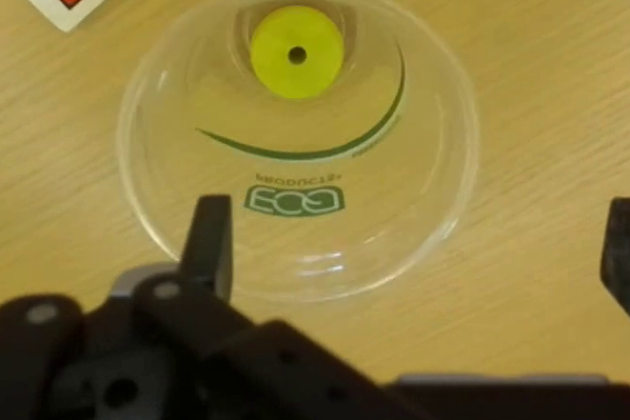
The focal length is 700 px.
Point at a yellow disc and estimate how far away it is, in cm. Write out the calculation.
Position in the image: (297, 48)
Edges: (250, 52), (343, 52)
Apparent size = 343 - 250 = 93 px
Real size: about 3.6 cm
Distance = focal length * real size / apparent size = 700 * 3.6 / 93 = 27.1 cm
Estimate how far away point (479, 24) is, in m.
0.277
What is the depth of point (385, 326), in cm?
34.6
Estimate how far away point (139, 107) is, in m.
0.292
